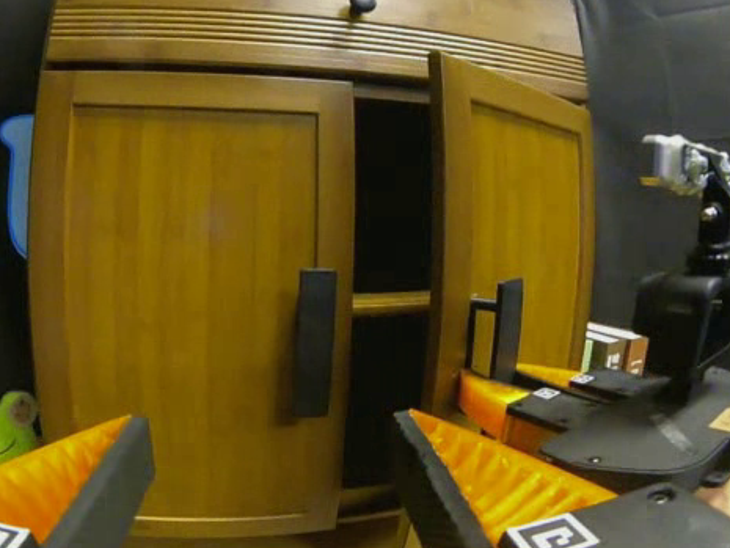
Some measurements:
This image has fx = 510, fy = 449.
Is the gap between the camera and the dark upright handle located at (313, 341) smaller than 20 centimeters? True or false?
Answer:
False
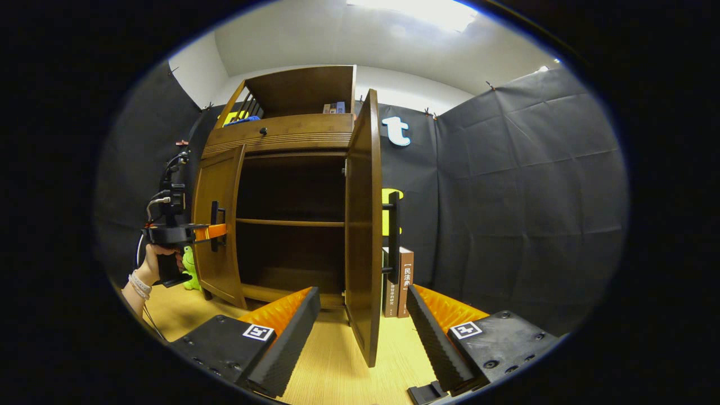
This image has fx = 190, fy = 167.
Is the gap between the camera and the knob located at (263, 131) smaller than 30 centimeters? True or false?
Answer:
False
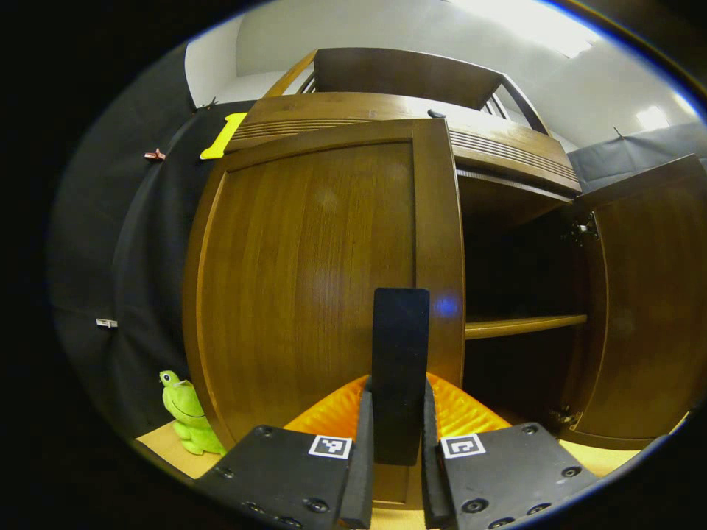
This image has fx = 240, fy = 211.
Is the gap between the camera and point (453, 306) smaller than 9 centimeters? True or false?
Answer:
False
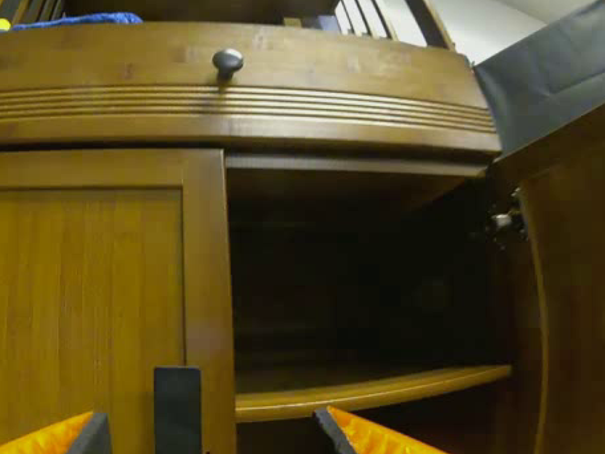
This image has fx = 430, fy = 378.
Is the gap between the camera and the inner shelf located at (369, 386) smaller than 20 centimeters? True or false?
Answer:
False
